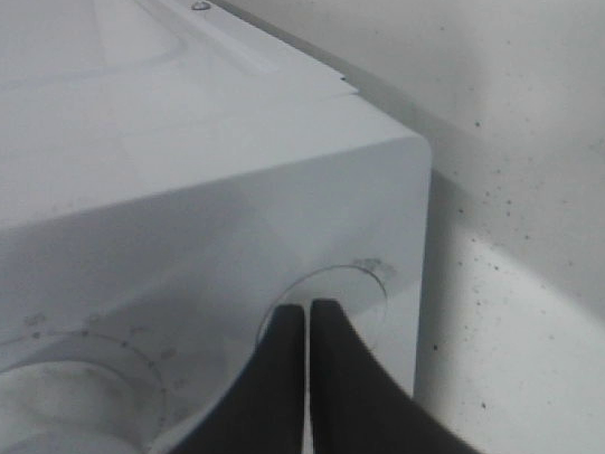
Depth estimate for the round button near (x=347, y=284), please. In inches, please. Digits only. 4.8
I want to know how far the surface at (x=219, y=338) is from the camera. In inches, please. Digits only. 4.5
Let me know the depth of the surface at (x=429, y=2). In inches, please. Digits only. 5.6
